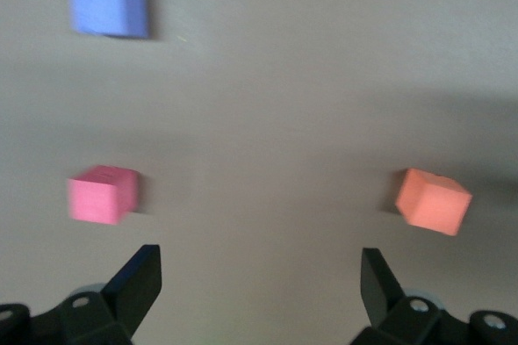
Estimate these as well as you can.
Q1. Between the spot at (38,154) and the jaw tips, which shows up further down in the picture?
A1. The jaw tips.

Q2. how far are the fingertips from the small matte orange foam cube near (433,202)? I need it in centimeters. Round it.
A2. 33 centimeters.

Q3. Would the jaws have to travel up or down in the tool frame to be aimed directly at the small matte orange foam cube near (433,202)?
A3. Down.

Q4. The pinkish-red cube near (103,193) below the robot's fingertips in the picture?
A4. No.

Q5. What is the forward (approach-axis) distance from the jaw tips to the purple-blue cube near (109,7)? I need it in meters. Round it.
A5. 0.25 meters.

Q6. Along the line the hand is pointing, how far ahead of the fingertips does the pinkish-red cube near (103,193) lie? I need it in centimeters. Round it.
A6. 28 centimeters.

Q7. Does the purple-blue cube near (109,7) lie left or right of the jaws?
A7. Left.

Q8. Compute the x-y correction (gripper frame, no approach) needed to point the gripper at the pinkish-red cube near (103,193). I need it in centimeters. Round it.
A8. Left 23 centimeters, down 4 centimeters.

